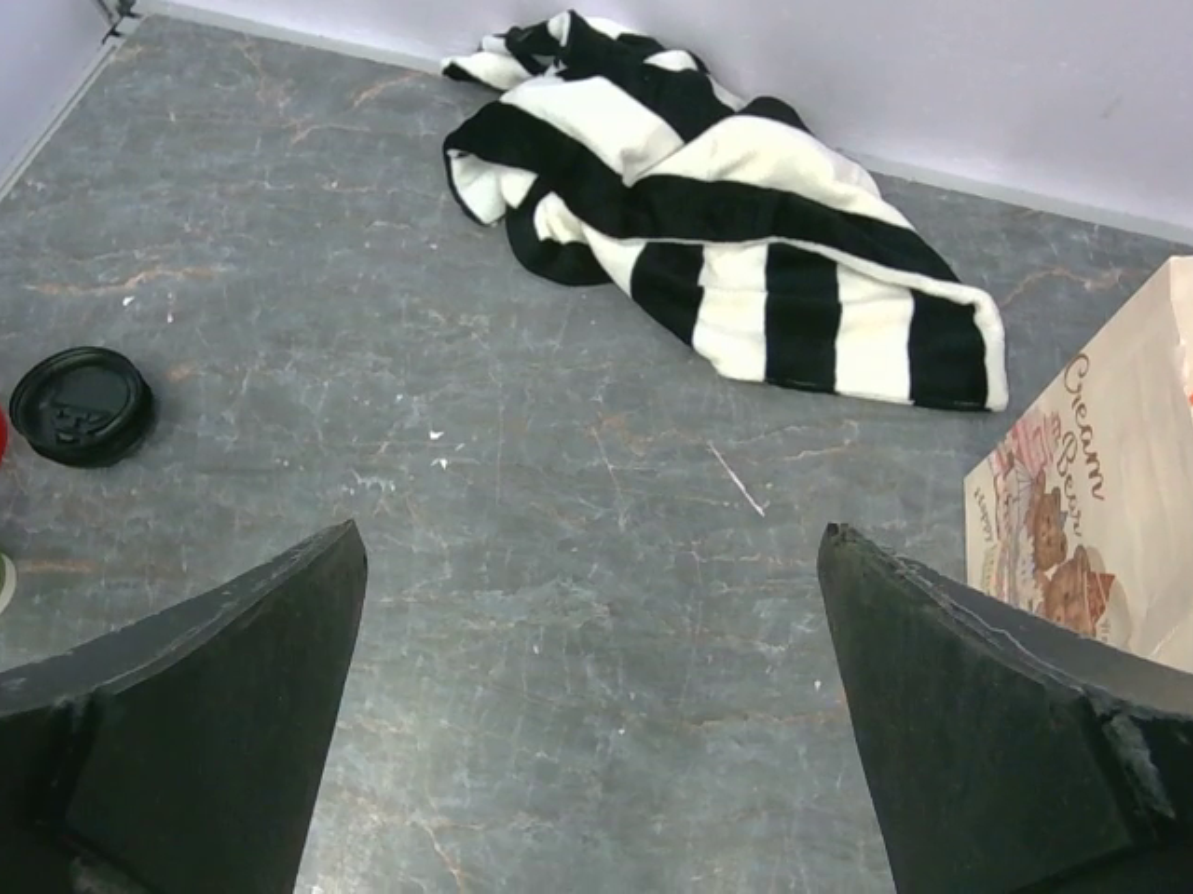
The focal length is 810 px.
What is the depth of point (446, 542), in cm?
59.1
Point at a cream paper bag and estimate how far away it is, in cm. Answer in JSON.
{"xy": [1180, 492], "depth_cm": 31.1}
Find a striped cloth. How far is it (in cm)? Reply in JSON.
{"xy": [664, 187], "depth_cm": 64.0}
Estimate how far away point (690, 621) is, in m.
0.556
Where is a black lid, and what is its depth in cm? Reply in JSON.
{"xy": [82, 410], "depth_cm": 62.1}
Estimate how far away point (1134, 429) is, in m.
0.350
